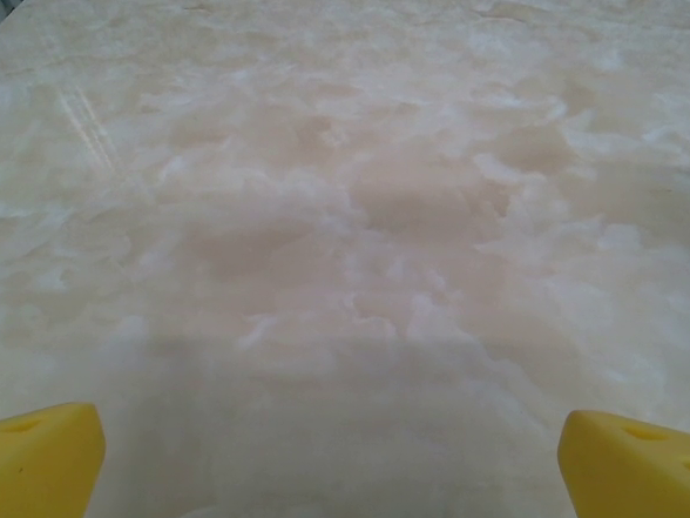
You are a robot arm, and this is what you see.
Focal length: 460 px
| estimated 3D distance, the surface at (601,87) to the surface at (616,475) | 24.3 cm. |
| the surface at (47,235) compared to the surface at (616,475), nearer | The surface at (616,475). |
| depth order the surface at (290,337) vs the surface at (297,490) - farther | The surface at (290,337). |
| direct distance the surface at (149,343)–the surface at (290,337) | 5.2 cm. |
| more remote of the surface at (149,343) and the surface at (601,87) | The surface at (601,87). |
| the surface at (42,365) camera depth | 16.2 cm. |
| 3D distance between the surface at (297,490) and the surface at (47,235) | 15.6 cm. |
